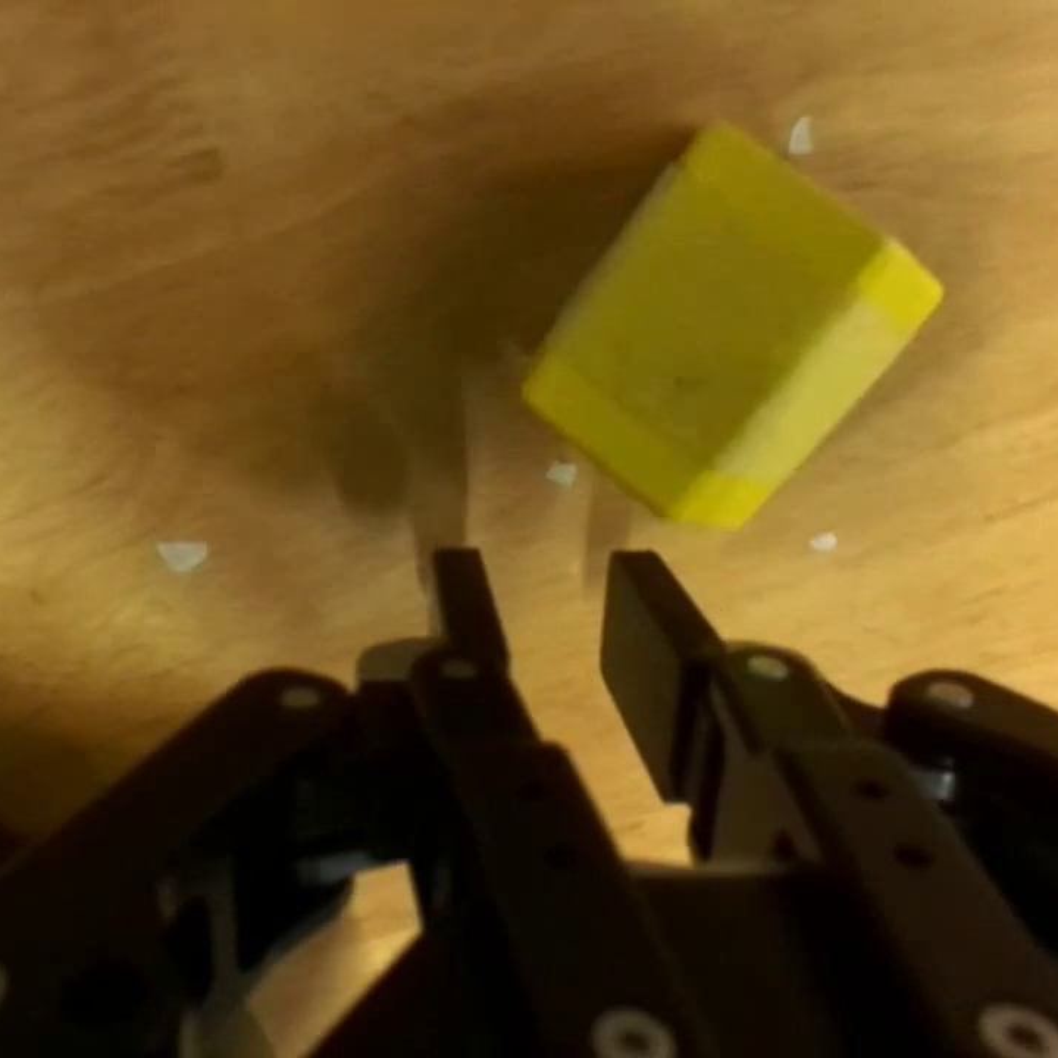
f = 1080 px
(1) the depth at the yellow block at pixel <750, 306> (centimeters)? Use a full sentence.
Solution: The distance between the camera and the yellow block at pixel <750, 306> comes out to 13.4 cm.
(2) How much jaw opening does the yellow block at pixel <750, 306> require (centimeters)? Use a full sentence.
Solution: A grasp on the yellow block at pixel <750, 306> requires a jaw opening of about 3.7 cm.
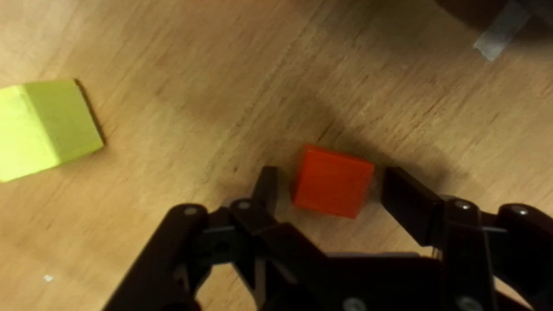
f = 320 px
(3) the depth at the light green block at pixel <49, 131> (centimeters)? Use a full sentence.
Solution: The distance between the camera and the light green block at pixel <49, 131> comes out to 12.4 cm.
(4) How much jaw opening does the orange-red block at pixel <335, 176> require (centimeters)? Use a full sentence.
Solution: A grasp on the orange-red block at pixel <335, 176> requires a jaw opening of about 3.2 cm.
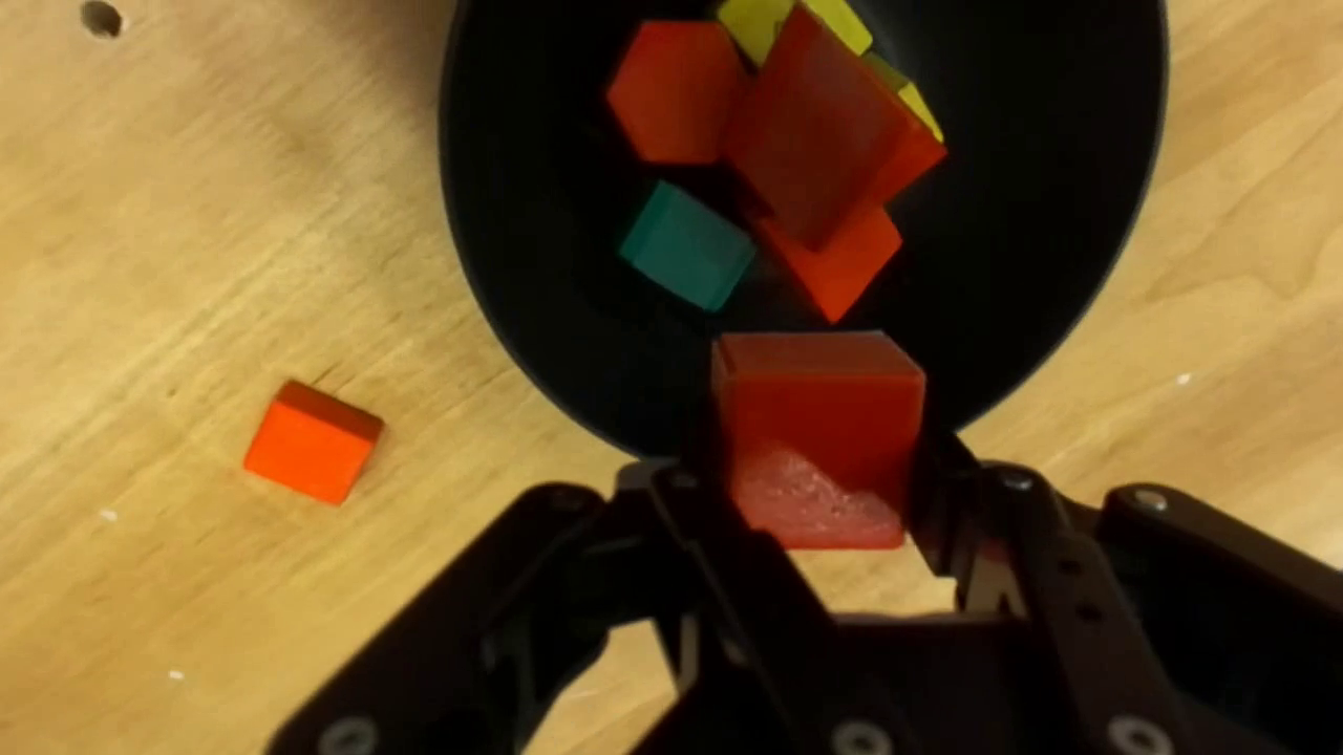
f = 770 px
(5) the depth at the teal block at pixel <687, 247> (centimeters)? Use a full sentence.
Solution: The distance between the camera and the teal block at pixel <687, 247> comes out to 21.2 cm.
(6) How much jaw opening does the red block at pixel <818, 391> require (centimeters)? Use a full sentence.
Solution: A grasp on the red block at pixel <818, 391> requires a jaw opening of about 3.6 cm.
